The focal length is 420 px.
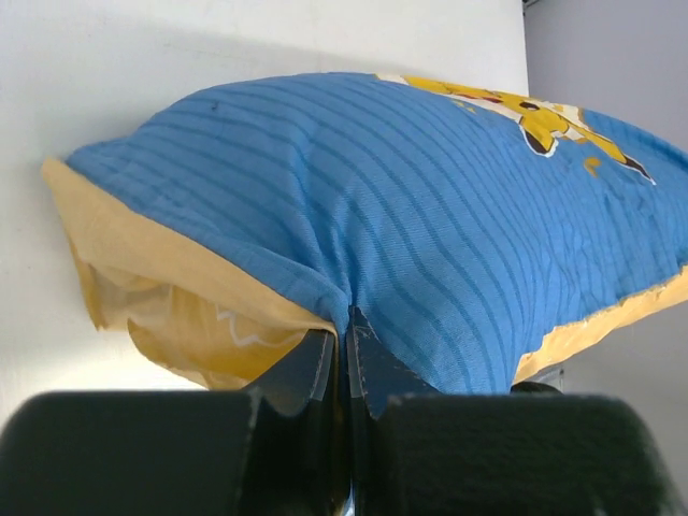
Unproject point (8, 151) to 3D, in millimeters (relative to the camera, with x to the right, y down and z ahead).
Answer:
(-286, -96, 352)

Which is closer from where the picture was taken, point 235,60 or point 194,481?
point 194,481

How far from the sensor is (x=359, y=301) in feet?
0.519

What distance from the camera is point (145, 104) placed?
0.414 m

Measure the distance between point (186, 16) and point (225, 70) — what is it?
0.203 feet

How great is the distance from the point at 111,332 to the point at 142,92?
0.236 metres

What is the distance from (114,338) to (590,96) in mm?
907

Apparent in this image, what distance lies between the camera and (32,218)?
363mm

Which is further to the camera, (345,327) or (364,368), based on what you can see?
(345,327)

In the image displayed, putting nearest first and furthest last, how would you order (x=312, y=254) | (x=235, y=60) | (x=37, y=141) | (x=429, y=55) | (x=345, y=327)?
(x=345, y=327) → (x=312, y=254) → (x=37, y=141) → (x=235, y=60) → (x=429, y=55)

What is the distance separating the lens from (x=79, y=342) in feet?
1.256

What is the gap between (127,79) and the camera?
0.404 meters

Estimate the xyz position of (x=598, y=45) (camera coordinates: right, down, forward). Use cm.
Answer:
(48.3, -42.0, 80.0)

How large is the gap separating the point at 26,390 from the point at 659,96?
3.253ft

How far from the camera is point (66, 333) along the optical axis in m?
0.377

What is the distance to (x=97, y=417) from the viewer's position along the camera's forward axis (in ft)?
0.108

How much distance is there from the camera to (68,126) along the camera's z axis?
1.235 feet

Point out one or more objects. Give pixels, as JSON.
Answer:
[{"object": "pillowcase", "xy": [430, 238]}]
